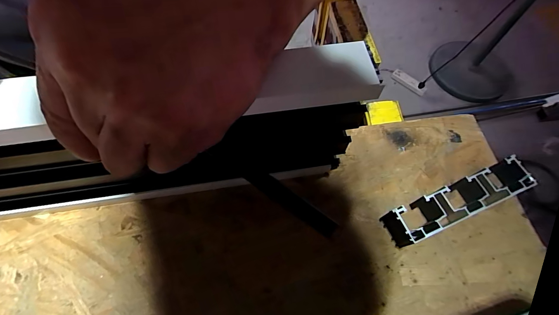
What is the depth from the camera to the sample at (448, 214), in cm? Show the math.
Edges: (389, 232), (526, 170)
Real span across the line of sight: about 14.1 cm
Span in pixels = sqrt((526 - 389)^2 + (232 - 170)^2) = 150 px
Focal length: about 280 px
Depth = focal length * real span / span in pixels = 280 * 14.1 / 150 = 26.3 cm
